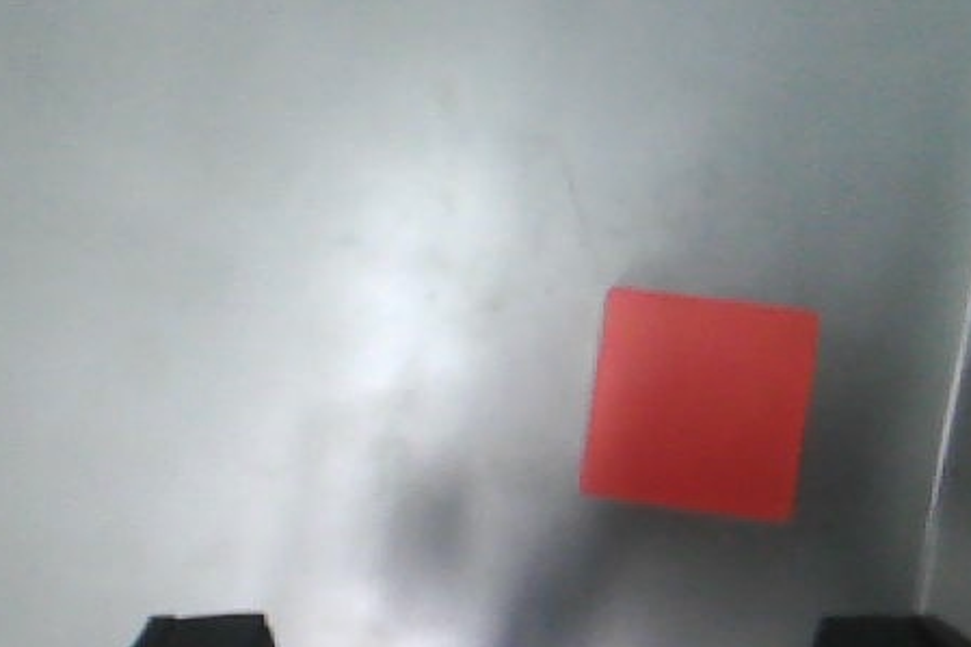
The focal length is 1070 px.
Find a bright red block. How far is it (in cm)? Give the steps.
Location: (703, 377)
Edges: (685, 510), (716, 300)
Apparent size = sqrt((716 - 685)^2 + (510 - 300)^2) = 212 px
True size: about 3.7 cm
Distance from the camera = focal length * true size / apparent size = 1070 * 3.7 / 212 = 18.7 cm
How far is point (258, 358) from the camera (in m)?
0.228
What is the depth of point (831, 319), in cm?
22.0
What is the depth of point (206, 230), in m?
0.227
